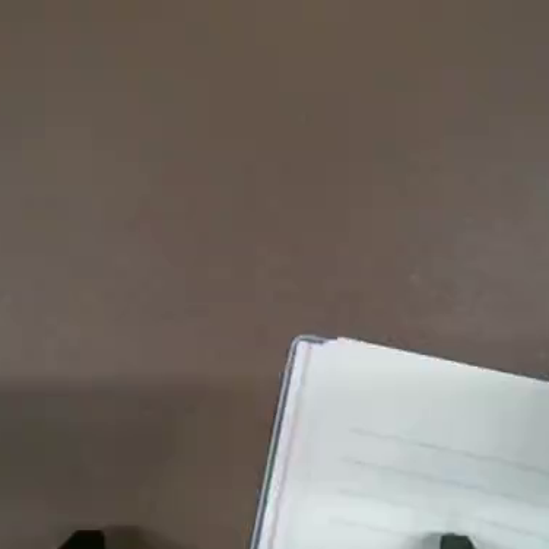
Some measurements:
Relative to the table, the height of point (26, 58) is 0 mm.
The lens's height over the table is 150 mm.
